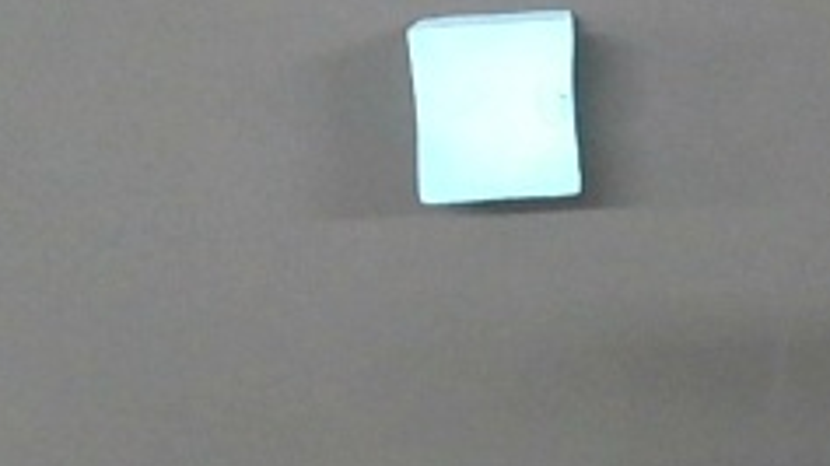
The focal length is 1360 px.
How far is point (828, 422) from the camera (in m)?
0.568
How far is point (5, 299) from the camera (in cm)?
55.5
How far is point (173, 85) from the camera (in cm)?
53.1
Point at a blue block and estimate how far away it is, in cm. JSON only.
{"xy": [495, 75], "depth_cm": 47.5}
